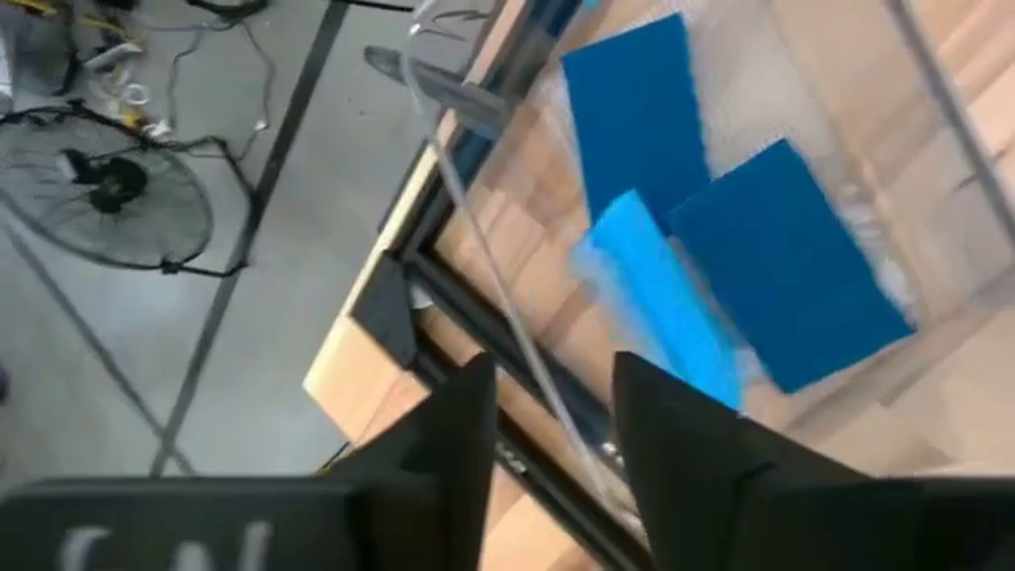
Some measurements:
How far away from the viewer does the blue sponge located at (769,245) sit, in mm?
229 millimetres.
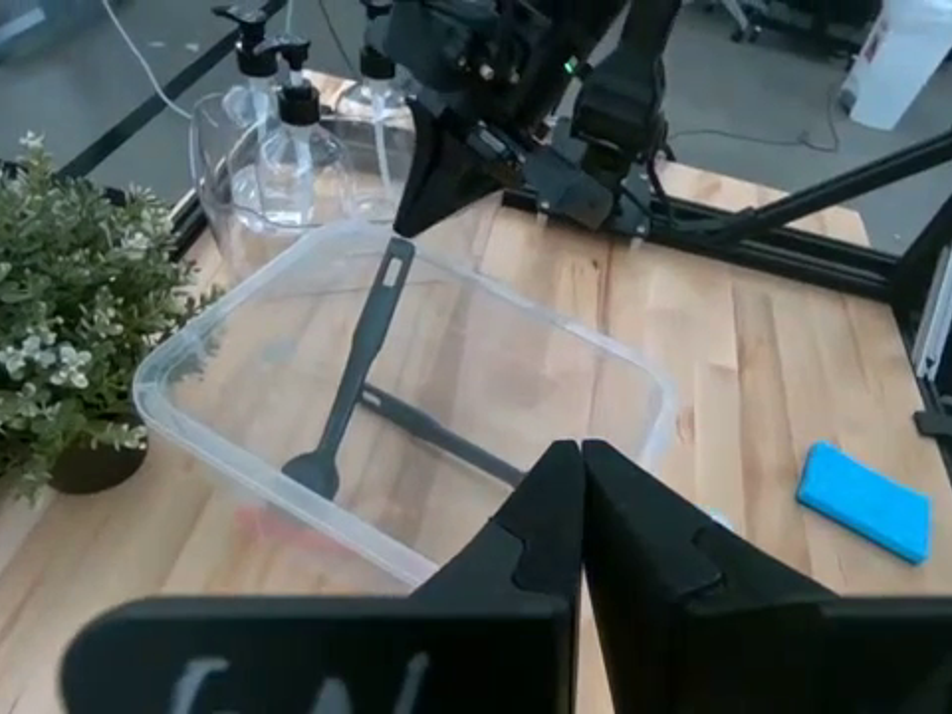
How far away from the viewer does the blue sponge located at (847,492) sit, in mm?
525 millimetres.
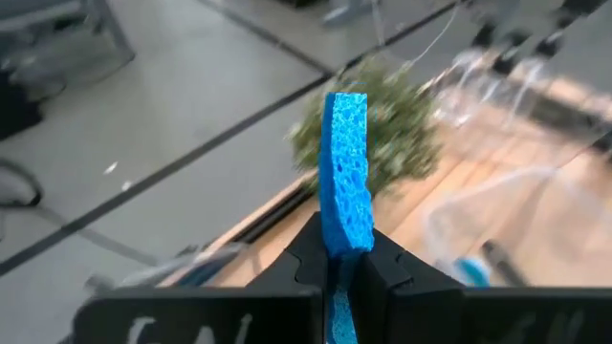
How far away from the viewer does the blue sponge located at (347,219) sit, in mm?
80 millimetres.
